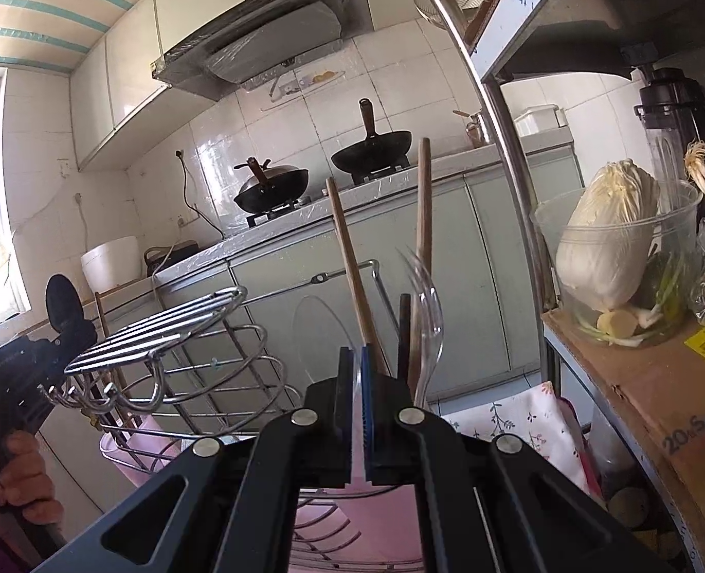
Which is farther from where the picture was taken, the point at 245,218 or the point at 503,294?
the point at 245,218

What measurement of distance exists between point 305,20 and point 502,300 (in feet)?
4.30

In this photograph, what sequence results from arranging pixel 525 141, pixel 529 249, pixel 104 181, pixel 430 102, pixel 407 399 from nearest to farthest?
1. pixel 407 399
2. pixel 529 249
3. pixel 525 141
4. pixel 430 102
5. pixel 104 181

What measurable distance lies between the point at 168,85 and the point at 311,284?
1096mm

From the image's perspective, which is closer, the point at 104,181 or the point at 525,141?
the point at 525,141

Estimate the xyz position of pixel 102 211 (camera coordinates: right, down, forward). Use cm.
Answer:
(-145.8, -41.5, 137.8)

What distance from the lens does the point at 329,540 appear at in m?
0.18

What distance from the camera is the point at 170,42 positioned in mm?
928

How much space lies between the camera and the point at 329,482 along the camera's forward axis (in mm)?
72

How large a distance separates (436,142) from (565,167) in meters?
0.68

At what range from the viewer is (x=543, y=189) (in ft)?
2.55

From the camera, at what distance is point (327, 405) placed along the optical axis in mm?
93

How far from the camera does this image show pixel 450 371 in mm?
998

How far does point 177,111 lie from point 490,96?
155.6 centimetres

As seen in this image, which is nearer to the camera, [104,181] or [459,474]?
[459,474]

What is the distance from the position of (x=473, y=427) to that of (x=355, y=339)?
29.04 inches

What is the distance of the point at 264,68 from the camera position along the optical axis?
4.064 ft

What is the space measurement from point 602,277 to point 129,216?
2172mm

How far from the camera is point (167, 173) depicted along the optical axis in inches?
60.92

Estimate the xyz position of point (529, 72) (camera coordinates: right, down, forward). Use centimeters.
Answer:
(24.4, -29.1, 31.0)

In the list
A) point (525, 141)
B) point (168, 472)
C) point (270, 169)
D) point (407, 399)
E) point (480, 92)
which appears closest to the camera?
point (168, 472)

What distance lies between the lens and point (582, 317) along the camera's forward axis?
1.039ft

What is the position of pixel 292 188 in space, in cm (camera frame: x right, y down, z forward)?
(-23.0, -37.5, 116.7)
